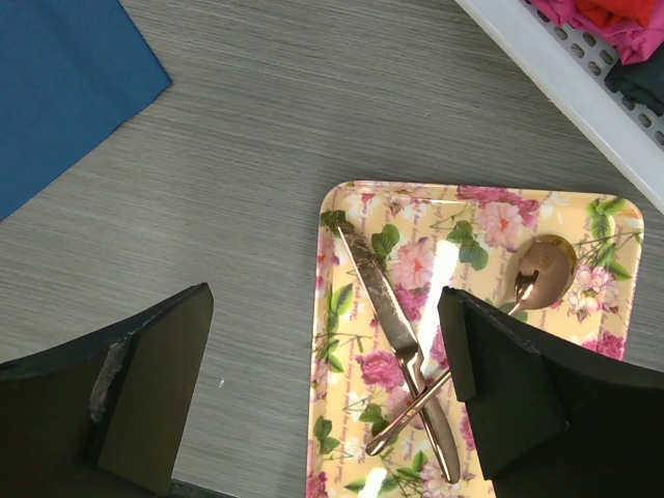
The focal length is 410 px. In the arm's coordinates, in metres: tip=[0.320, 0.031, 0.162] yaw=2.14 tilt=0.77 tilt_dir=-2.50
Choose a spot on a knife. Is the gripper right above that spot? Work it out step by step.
Knife: at (397, 329)
Where the gripper would land: (344, 252)
Offset right in the image ≈ 0.039 m
Offset up in the image ≈ -0.054 m
Image right, in the arm's axes = (cos(yaw), sin(yaw)) = (cos(2.14), sin(2.14)) = (-0.539, 0.842)
Image up, in the arm's axes = (-sin(yaw), cos(yaw)) = (-0.842, -0.539)
Move = offset right * image right + offset up * image up = 0.039 * (-0.539, 0.842) + (-0.054) * (-0.842, -0.539) = (0.024, 0.062) m
New position = tip + move = (0.320, 0.031) + (0.024, 0.062) = (0.344, 0.093) m
Distance to move = sqrt(0.024^2 + 0.062^2) = 0.066 m
Lined up (within 0.02 m)? 0.066 >= 0.02, so no
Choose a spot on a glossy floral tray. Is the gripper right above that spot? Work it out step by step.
Glossy floral tray: at (437, 236)
Where the gripper would land: (344, 252)
Offset right in the image ≈ 0.065 m
Offset up in the image ≈ 0.013 m
Image right, in the arm's axes = (cos(yaw), sin(yaw)) = (cos(2.14), sin(2.14)) = (-0.539, 0.842)
Image up, in the arm's axes = (-sin(yaw), cos(yaw)) = (-0.842, -0.539)
Move = offset right * image right + offset up * image up = 0.065 * (-0.539, 0.842) + 0.013 * (-0.842, -0.539) = (-0.046, 0.048) m
New position = tip + move = (0.320, 0.031) + (-0.046, 0.048) = (0.274, 0.079) m
Distance to move = sqrt((-0.046)^2 + 0.048^2) = 0.066 m
Lined up (within 0.02 m)? 0.066 >= 0.02, so no
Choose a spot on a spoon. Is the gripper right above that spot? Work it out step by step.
Spoon: at (547, 267)
Where the gripper would land: (344, 252)
Offset right in the image ≈ 0.138 m
Offset up in the image ≈ -0.007 m
Image right, in the arm's axes = (cos(yaw), sin(yaw)) = (cos(2.14), sin(2.14)) = (-0.539, 0.842)
Image up, in the arm's axes = (-sin(yaw), cos(yaw)) = (-0.842, -0.539)
Move = offset right * image right + offset up * image up = 0.138 * (-0.539, 0.842) + (-0.007) * (-0.842, -0.539) = (-0.068, 0.120) m
New position = tip + move = (0.320, 0.031) + (-0.068, 0.120) = (0.252, 0.151) m
Distance to move = sqrt((-0.068)^2 + 0.120^2) = 0.138 m
Lined up (within 0.02 m)? 0.138 >= 0.02, so no
